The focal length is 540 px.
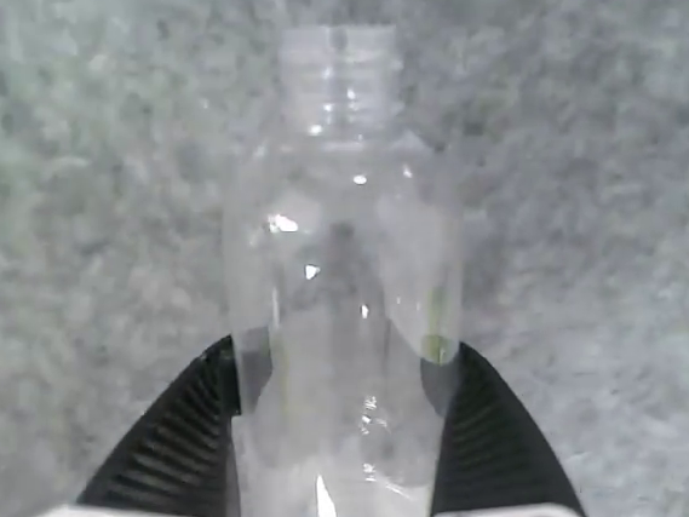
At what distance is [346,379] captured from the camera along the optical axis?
5.16 inches

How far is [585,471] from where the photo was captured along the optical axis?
147 millimetres

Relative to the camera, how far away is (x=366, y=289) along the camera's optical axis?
0.403 feet

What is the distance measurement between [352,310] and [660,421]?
0.295ft

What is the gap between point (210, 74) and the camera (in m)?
0.11

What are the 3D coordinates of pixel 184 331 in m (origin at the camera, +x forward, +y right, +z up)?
(0.132, -0.038, -0.017)

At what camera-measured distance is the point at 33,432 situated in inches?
5.59

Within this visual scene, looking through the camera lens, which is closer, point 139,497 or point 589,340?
point 139,497

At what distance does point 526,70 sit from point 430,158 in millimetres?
26

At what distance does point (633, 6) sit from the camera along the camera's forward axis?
10.8 centimetres

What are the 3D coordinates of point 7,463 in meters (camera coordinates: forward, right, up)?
(0.145, -0.087, -0.053)

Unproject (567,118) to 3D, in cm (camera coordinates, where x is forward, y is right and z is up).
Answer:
(11.5, 4.8, 3.0)

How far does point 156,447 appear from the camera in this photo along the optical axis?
94 mm

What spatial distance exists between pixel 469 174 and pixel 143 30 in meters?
0.07

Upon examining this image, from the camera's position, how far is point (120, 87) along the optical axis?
11.3 cm

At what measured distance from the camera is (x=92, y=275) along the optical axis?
0.13m

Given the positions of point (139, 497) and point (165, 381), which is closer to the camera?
point (139, 497)

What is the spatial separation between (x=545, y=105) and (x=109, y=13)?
8.9 centimetres

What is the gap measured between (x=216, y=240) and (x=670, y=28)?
0.11 metres

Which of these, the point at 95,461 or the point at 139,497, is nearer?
the point at 139,497
